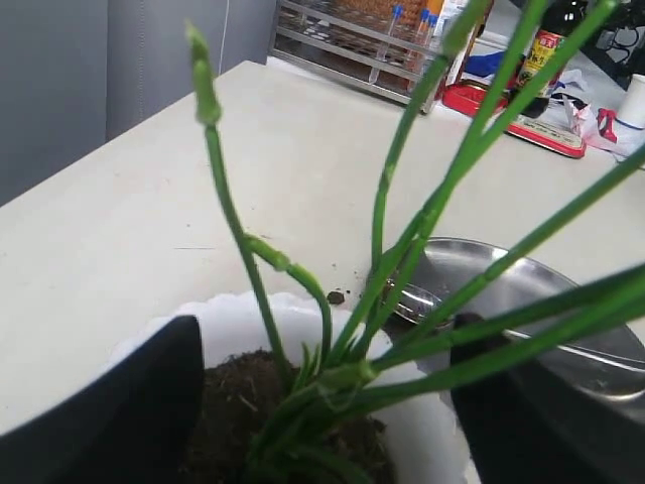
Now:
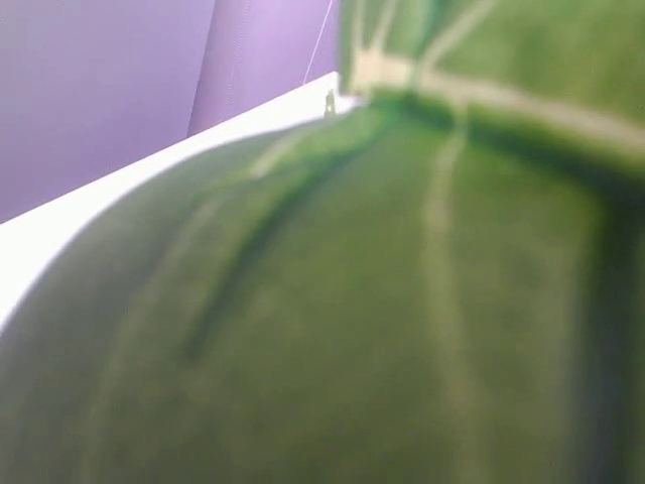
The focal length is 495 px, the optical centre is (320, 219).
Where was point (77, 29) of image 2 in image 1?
out of view
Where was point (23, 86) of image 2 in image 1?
out of view
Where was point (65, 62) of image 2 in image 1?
out of view
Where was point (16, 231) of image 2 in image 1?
out of view
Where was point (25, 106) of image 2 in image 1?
out of view
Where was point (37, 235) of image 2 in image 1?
out of view
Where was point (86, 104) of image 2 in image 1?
out of view
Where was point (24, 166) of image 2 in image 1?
out of view
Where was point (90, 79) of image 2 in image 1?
out of view
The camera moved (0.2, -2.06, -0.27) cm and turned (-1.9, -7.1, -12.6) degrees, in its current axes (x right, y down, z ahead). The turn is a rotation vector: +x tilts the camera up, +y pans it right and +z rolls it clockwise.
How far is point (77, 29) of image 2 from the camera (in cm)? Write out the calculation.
Match in image 1: out of view, so can't triangulate
Estimated depth ~ 70.5 cm
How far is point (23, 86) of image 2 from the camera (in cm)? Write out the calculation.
Match in image 1: out of view, so can't triangulate
Estimated depth ~ 66.7 cm
